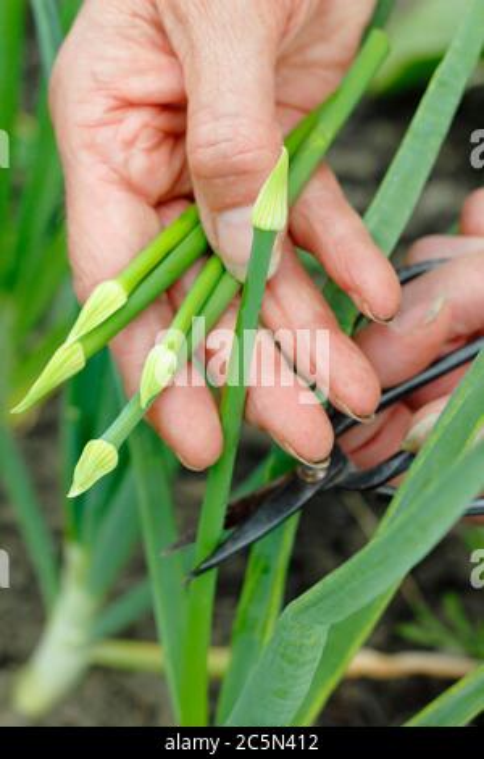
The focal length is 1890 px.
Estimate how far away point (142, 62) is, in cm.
52.2
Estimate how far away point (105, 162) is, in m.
0.518
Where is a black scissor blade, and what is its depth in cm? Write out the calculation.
Location: (273, 512)
Endpoints: (192, 575), (344, 457)
Size in the image = sqrt((344 - 192)^2 + (575 - 457)^2) = 192 px
Actual size: about 5.0 cm
Distance = focal length * actual size / size in the image = 1890 * 5.0 / 192 = 49.2 cm
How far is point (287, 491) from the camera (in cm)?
49.8
